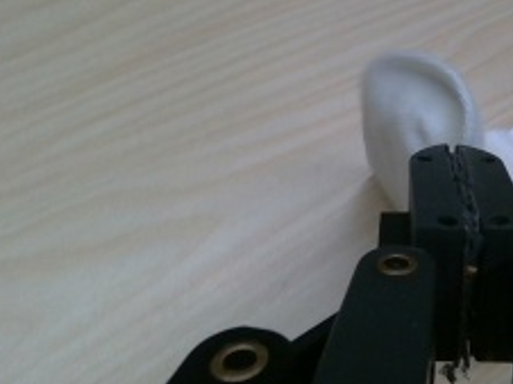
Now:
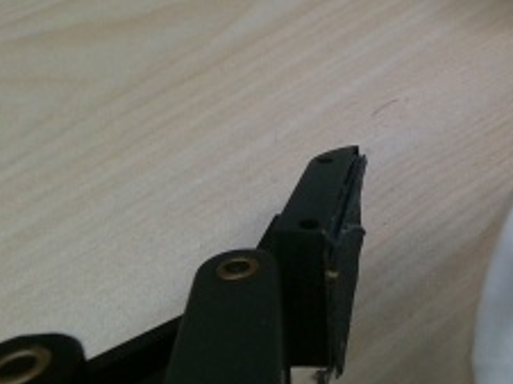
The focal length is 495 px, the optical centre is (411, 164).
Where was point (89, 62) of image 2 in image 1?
[49, 295]
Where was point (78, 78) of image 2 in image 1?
[35, 314]
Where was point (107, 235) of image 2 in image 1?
out of view
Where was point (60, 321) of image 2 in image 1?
out of view
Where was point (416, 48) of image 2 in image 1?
hidden
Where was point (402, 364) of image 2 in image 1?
out of view
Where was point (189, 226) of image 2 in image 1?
out of view
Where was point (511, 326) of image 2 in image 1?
out of view
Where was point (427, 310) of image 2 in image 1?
out of view
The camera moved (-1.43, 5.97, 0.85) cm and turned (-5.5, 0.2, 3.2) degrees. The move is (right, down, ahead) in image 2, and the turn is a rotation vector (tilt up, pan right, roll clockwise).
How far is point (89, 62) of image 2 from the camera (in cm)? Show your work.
In image 1: (49, 295)
Lens distortion: small
Without the rotation = (49, 295) rotated by (5.5, -0.2, -3.2) degrees = (61, 265)
Disparity in y = 265 - 62 = 203 px
Pixels from centre = 265 - 164 = 101 px
Depth = (focal length * move down - pixels from centre * move ahead) / disparity = (495 * 5.97 - 101 * 0.85) / 203 = (2955.15 - 85.85) / 203 = 2869.3 / 203 = 14.1 cm
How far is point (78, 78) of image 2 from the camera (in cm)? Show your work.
In image 1: (35, 314)
Lens distortion: small
Without the rotation = (35, 314) rotated by (5.5, -0.2, -3.2) degrees = (49, 284)
Disparity in y = 284 - 78 = 206 px
Pixels from centre = 284 - 164 = 120 px
Depth = (focal length * move down - pixels from centre * move ahead) / disparity = (495 * 5.97 - 120 * 0.85) / 206 = (2955.15 - 102) / 206 = 2853.15 / 206 = 13.9 cm
